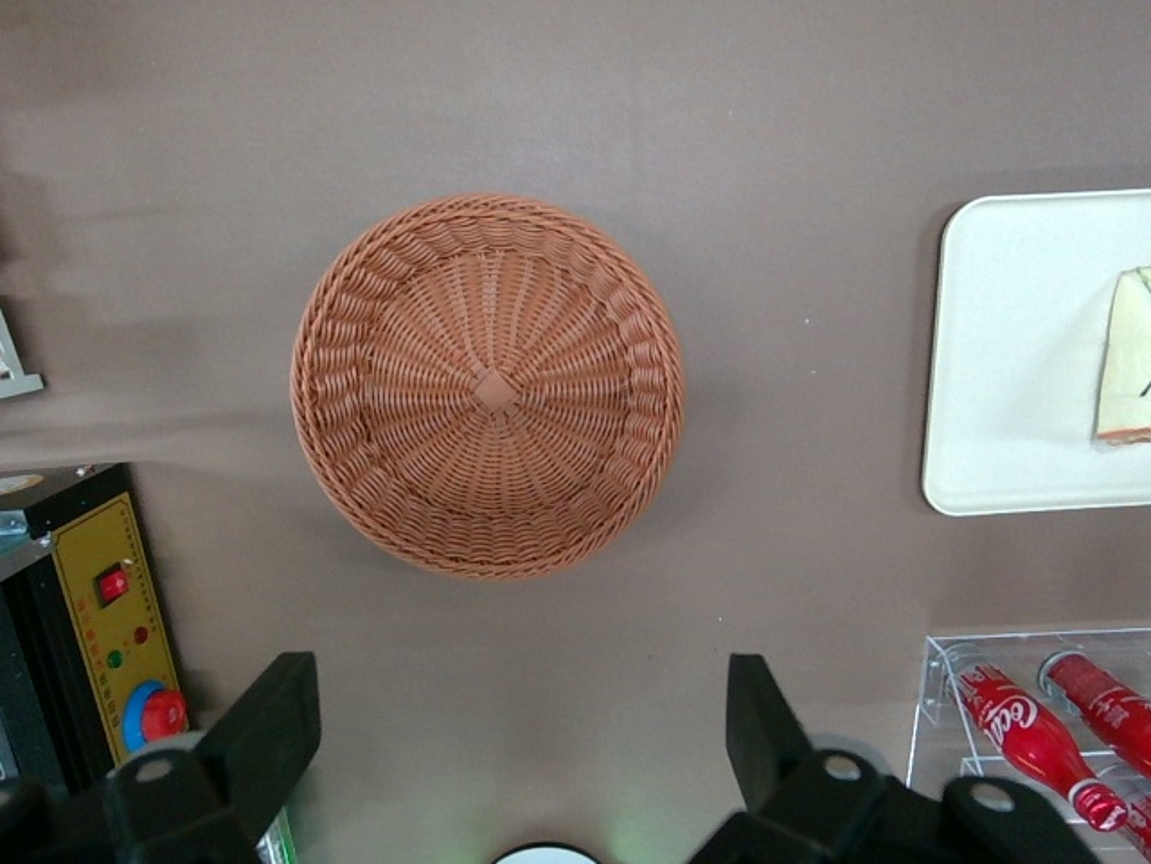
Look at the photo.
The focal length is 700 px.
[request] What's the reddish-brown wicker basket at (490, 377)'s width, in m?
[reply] 0.29 m
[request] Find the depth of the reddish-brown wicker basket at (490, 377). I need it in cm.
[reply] 56 cm
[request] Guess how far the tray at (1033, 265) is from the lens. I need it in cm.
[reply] 56 cm
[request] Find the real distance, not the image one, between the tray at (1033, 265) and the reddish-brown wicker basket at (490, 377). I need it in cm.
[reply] 45 cm
